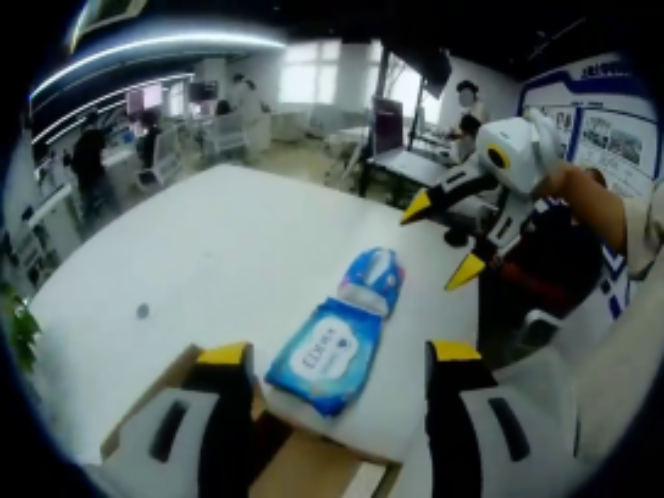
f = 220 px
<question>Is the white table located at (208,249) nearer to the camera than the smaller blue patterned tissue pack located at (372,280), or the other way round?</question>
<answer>the smaller blue patterned tissue pack</answer>
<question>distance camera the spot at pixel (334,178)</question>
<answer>2852 mm</answer>
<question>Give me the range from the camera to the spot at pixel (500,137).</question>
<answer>128 mm</answer>
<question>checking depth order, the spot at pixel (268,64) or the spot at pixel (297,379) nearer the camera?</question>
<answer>the spot at pixel (297,379)</answer>
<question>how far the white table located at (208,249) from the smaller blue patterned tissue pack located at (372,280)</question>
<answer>393 mm</answer>
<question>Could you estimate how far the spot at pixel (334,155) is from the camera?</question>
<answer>2431 mm</answer>
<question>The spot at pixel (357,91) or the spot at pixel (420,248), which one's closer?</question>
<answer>the spot at pixel (420,248)</answer>
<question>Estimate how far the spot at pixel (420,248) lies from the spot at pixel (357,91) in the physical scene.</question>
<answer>4488 mm</answer>
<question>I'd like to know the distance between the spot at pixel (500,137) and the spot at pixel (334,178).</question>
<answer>2853 mm</answer>
